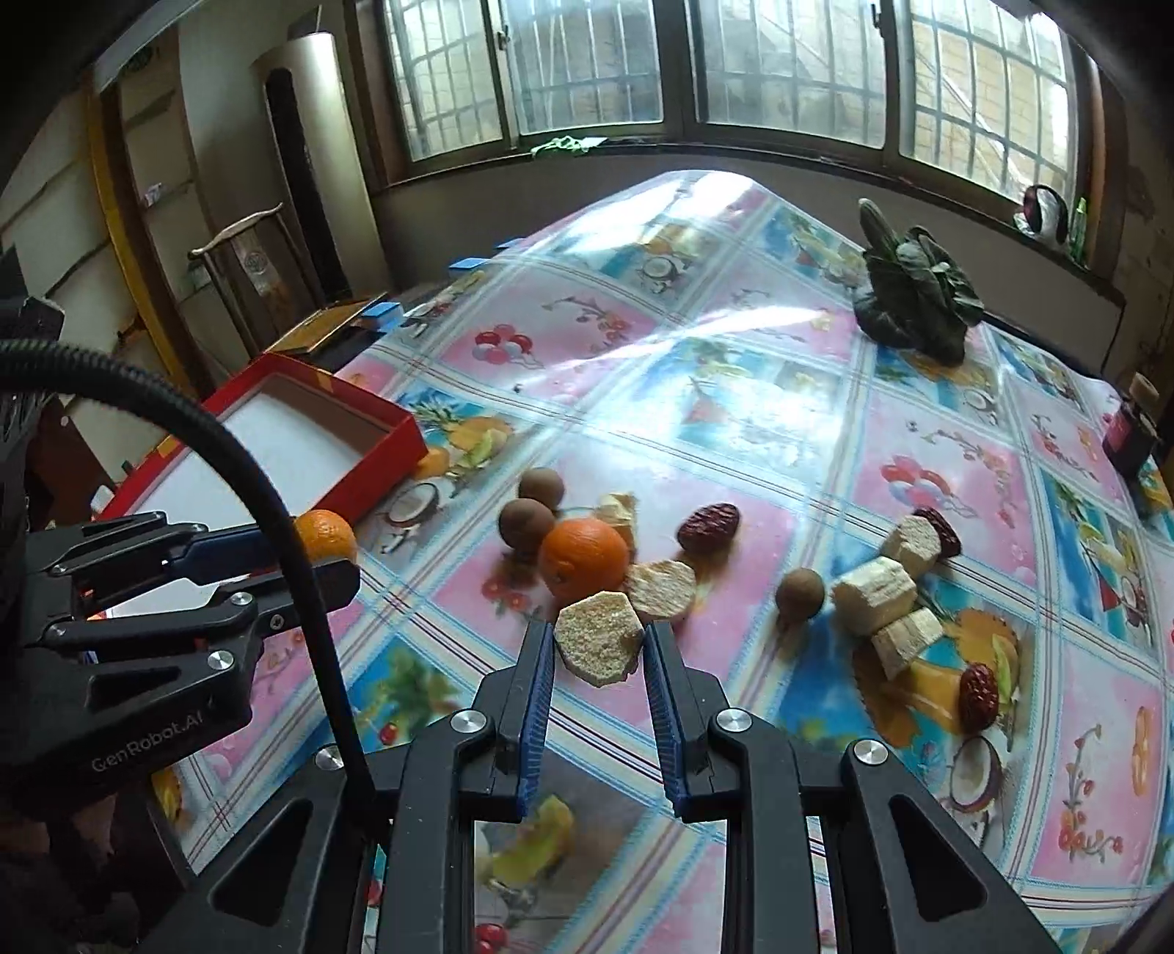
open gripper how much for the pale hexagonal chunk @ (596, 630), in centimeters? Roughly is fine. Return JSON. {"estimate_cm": 2}
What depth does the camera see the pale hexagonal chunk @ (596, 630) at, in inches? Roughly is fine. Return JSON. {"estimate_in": 5}
